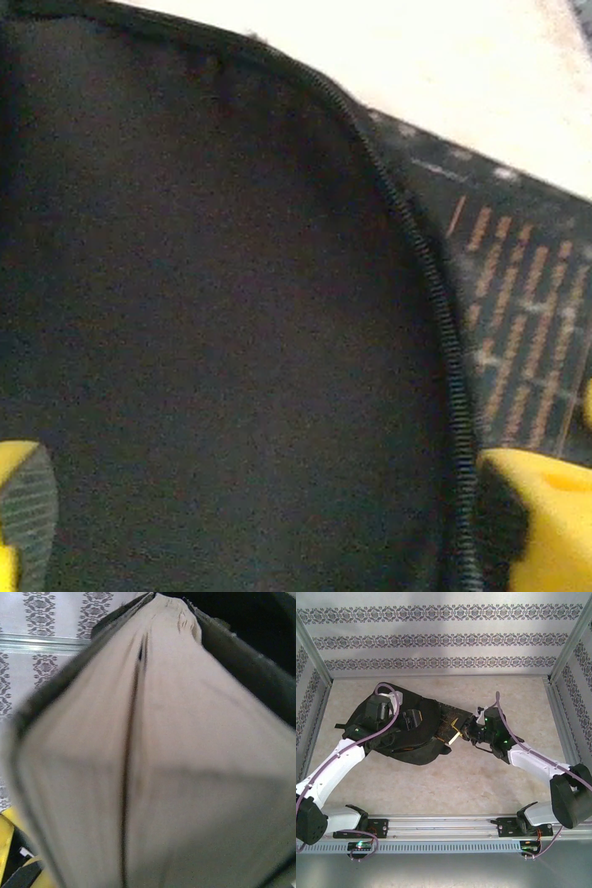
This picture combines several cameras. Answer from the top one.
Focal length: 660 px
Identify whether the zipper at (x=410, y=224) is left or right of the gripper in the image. right
